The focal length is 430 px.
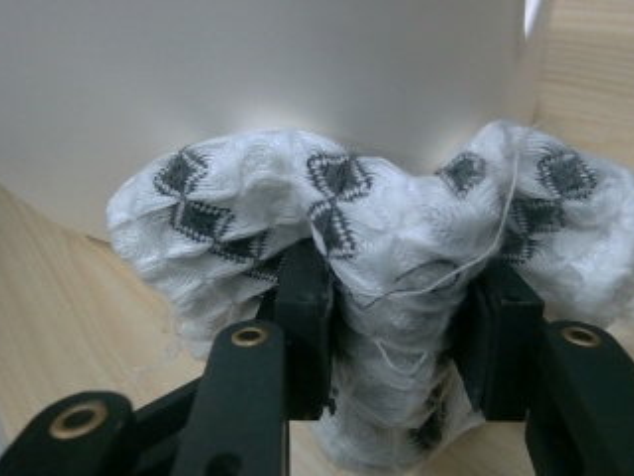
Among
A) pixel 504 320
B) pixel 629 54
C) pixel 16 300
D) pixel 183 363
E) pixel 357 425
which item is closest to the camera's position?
pixel 504 320

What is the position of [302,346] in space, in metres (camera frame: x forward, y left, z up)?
(0.074, 0.002, -0.018)

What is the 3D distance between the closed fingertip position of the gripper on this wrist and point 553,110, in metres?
0.15

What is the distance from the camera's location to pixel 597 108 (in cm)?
19.7

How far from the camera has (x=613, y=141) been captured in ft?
0.60

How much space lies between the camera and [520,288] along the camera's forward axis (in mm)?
73

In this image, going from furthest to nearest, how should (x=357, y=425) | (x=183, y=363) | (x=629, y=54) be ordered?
1. (x=629, y=54)
2. (x=183, y=363)
3. (x=357, y=425)

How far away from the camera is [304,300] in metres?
0.07

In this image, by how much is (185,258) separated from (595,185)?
0.08m

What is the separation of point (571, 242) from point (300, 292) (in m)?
0.06

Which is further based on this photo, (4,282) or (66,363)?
(4,282)

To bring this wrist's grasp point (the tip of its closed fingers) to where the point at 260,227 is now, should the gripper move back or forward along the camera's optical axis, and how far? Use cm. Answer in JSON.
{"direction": "back", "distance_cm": 2.2}

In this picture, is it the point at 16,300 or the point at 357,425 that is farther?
the point at 16,300

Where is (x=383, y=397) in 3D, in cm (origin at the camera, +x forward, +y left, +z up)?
(8.5, -1.3, -3.2)

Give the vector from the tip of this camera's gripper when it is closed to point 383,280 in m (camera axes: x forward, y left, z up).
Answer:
(-0.037, 0.006, -0.001)

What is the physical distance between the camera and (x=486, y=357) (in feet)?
0.24

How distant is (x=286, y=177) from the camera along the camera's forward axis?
0.279 feet

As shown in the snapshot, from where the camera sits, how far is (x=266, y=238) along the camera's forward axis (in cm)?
9.2

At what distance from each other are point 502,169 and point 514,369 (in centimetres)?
3.6

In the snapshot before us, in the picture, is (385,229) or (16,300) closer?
(385,229)

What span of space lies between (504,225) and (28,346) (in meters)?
0.23

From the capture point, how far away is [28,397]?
195mm

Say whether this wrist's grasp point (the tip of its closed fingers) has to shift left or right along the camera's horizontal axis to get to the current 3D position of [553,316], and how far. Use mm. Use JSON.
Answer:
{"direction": "right", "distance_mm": 34}

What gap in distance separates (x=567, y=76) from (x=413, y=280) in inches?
8.08

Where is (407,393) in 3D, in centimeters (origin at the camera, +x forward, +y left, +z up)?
(8.4, -1.8, -3.1)

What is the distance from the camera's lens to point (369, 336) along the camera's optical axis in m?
0.08

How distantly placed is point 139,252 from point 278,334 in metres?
0.04
